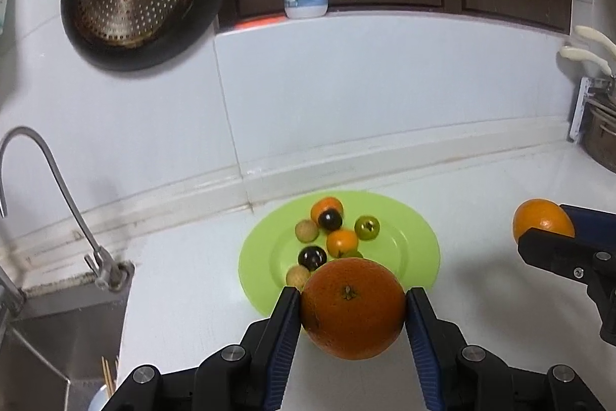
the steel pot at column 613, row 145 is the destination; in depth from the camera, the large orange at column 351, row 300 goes farther
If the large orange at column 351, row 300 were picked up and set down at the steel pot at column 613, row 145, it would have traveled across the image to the right.
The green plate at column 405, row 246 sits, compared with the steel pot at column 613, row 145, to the left in the photo.
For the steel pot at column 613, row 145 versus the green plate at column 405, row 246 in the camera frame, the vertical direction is up.
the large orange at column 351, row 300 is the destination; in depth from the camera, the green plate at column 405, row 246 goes closer
